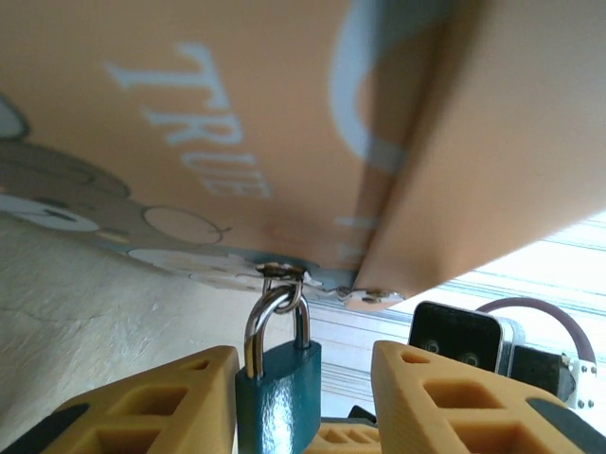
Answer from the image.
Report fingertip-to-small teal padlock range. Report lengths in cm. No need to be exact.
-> 1 cm
